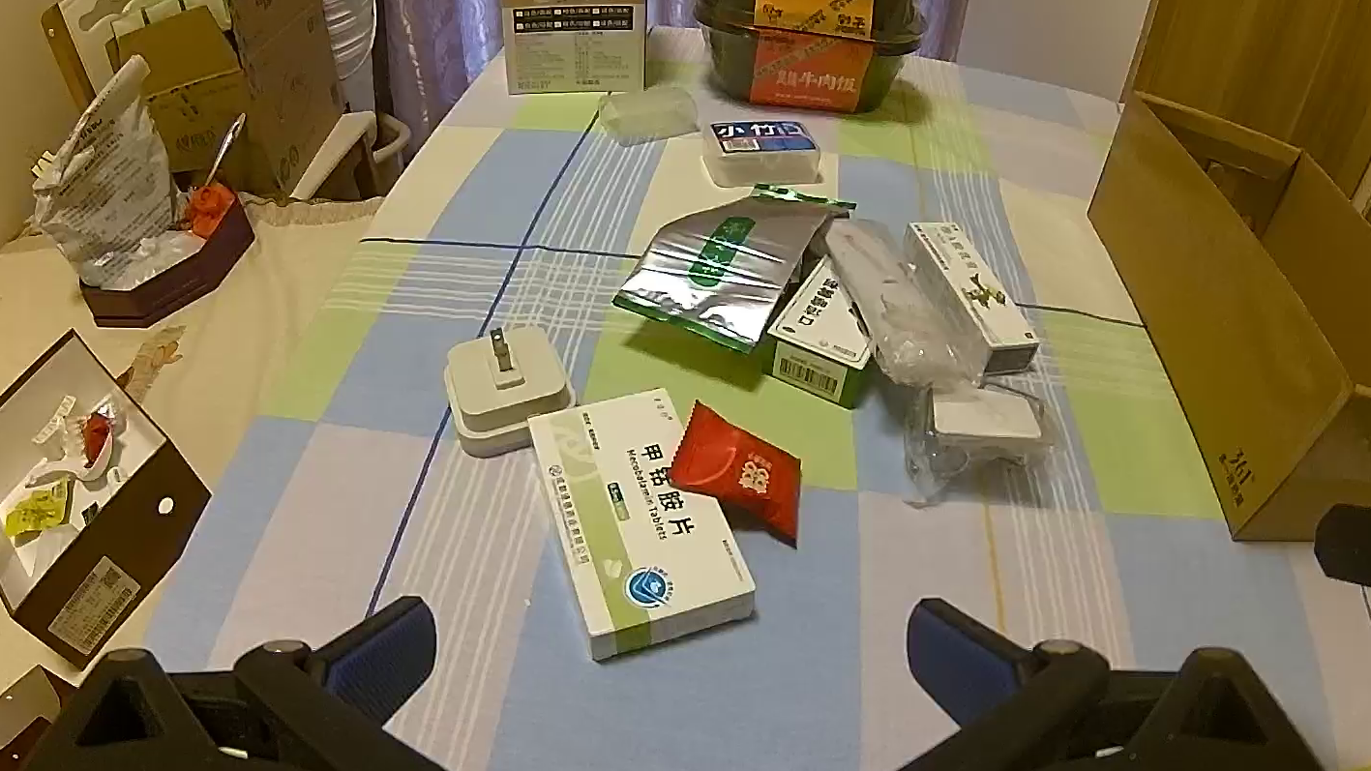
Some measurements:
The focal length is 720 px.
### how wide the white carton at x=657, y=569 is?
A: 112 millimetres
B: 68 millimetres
B

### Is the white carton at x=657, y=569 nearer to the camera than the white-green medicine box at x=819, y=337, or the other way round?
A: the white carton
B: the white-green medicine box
A

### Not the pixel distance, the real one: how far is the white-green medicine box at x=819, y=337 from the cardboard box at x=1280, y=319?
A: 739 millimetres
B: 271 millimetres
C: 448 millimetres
B

